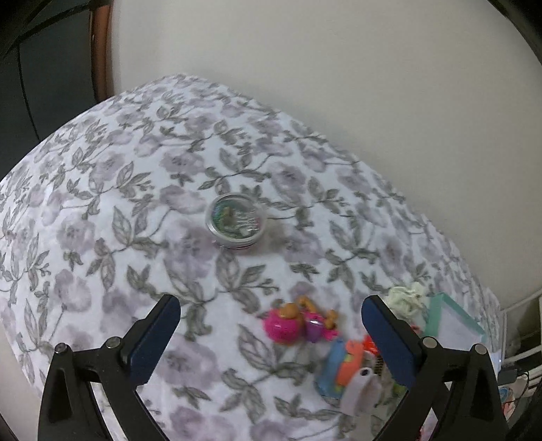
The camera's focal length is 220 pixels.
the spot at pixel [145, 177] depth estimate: 27.5 cm
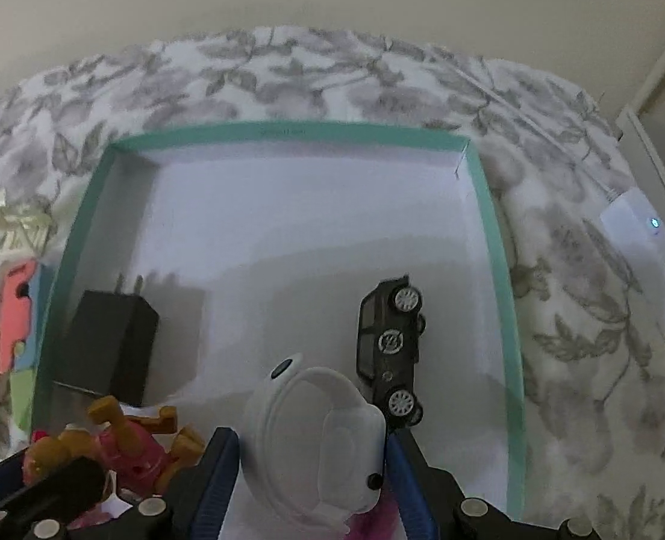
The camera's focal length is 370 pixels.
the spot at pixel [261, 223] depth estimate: 20.8 cm
